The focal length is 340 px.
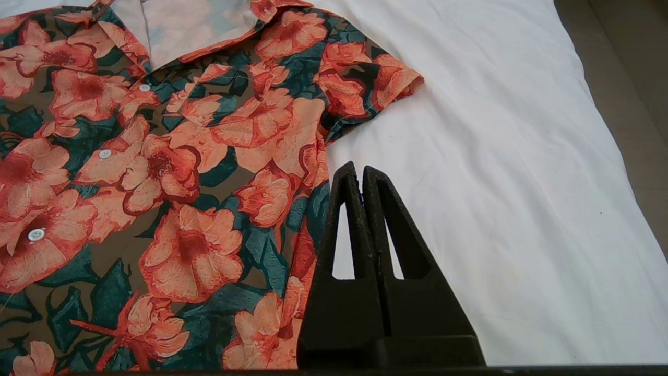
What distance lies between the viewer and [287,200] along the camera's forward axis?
1.091ft

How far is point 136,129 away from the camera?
0.39 metres

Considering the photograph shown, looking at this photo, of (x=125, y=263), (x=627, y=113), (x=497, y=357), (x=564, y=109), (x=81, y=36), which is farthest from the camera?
(x=627, y=113)

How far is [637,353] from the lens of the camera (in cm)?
25.8

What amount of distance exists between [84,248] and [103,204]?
48 mm

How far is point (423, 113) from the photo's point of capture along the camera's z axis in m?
0.40

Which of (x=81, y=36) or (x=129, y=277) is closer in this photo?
(x=129, y=277)

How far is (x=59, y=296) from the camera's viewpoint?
0.29 meters

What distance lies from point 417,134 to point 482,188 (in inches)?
3.70

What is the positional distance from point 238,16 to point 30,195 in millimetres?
360

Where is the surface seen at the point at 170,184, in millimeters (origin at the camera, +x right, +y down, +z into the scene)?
(-167, -4, 336)

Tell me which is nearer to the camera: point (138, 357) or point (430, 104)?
point (138, 357)

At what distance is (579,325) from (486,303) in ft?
0.24

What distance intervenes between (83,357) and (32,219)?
0.15 meters

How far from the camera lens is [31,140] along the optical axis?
35.5 cm

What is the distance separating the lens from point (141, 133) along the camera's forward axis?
37.8cm

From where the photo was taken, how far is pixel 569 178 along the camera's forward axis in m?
0.34

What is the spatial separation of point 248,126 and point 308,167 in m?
0.10

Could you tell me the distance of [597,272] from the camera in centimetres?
29.3

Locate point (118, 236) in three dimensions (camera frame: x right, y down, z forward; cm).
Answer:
(-21.1, 4.6, 32.0)

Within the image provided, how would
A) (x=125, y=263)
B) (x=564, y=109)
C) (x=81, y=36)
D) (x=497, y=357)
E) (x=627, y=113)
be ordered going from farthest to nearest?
(x=627, y=113) → (x=81, y=36) → (x=564, y=109) → (x=125, y=263) → (x=497, y=357)

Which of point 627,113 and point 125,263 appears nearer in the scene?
point 125,263

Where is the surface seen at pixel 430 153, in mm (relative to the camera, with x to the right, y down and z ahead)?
(104, -38, 366)
